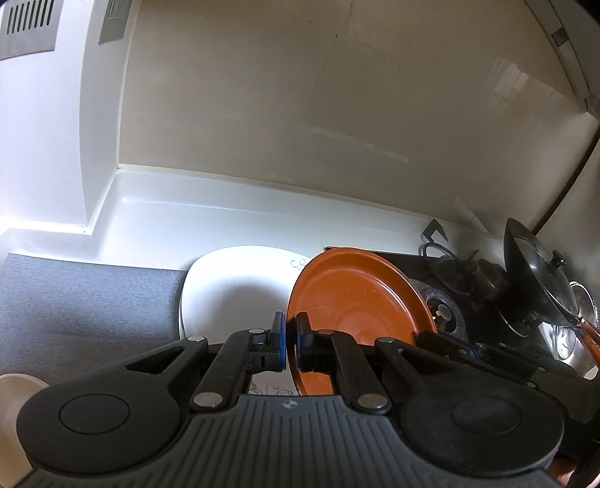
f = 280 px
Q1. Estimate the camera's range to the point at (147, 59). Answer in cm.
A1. 25.8 cm

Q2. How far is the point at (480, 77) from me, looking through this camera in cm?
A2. 35.8 cm

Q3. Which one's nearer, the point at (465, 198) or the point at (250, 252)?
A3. The point at (250, 252)

